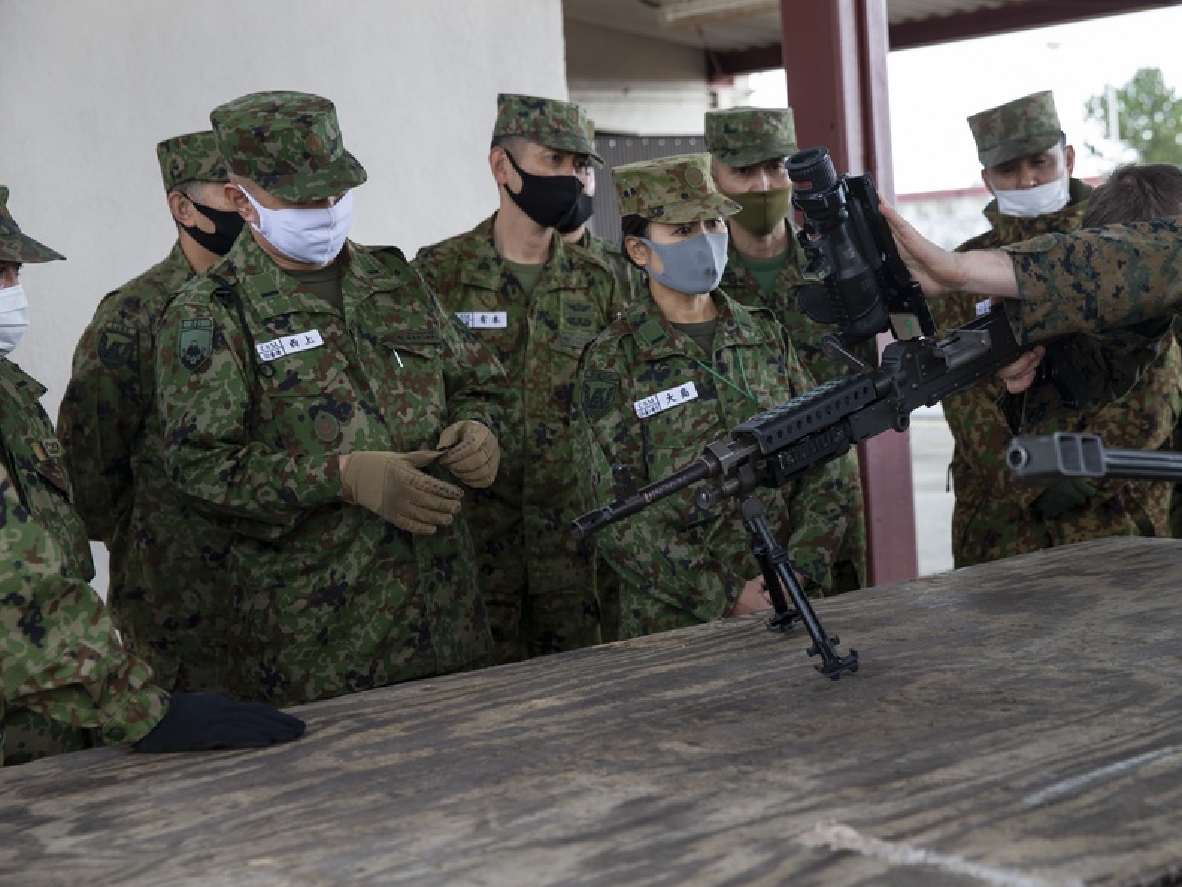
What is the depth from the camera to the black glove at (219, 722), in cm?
230.3
